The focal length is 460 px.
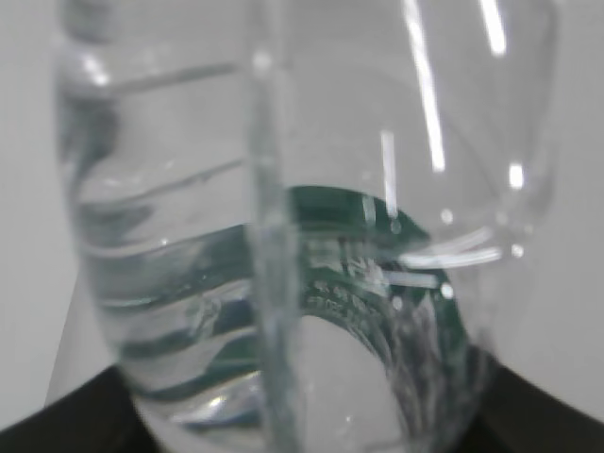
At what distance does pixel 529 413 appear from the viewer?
6.8cm

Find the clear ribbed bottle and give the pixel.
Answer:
[302,237]

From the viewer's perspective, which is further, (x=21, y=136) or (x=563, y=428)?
(x=21, y=136)

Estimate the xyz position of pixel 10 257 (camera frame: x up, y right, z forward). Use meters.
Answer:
(-0.040, -0.244, 0.388)

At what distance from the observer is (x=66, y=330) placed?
0.475m

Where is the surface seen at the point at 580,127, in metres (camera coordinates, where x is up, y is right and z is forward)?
(0.061, 0.206, 0.348)

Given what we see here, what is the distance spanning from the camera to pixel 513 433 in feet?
0.205

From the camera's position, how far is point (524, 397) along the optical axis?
0.239 ft

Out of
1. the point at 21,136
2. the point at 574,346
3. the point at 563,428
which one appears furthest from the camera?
the point at 21,136

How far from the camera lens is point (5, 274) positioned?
0.379 metres

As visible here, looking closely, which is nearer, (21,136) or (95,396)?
(95,396)

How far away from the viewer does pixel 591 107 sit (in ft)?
1.150

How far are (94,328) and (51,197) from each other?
139 millimetres

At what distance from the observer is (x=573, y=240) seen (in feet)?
1.101

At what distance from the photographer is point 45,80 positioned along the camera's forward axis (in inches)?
18.16

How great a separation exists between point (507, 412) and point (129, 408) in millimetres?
55

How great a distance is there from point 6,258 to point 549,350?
1.394 feet
